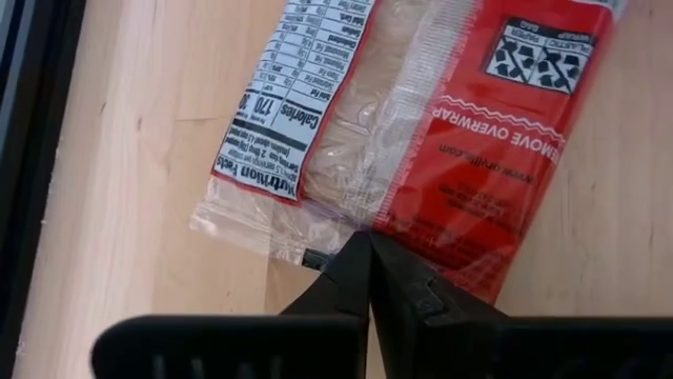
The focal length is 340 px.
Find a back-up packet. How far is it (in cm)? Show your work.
Location: (401, 126)
Edges: (265, 51), (551, 174)
Span in the image = √((551 - 265)² + (174 - 51)²) = 311 px
Physical span ≈ 9.0 cm
Distance = focal length · physical span / span in the image = 340 · 9.0 / 311 = 9.8 cm
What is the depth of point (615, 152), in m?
0.09
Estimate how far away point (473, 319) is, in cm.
5.7
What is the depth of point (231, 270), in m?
0.11
